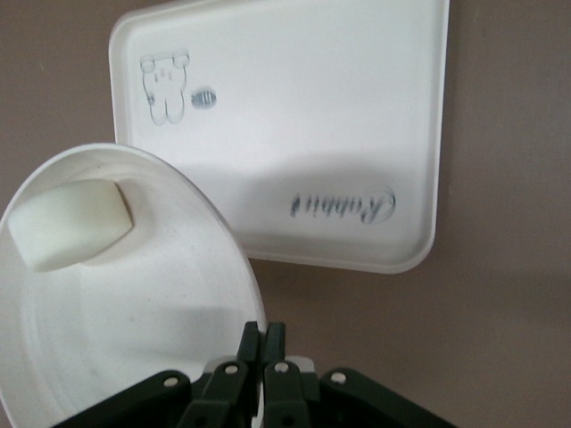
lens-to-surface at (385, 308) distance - 11.0 inches
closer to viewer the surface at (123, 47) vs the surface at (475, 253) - The surface at (475, 253)
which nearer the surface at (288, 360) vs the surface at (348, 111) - The surface at (288, 360)
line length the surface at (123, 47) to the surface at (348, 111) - 9.4 inches
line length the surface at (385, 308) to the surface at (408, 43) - 7.9 inches
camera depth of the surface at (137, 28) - 13.0 inches
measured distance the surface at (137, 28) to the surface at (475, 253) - 14.2 inches
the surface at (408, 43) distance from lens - 9.5 inches
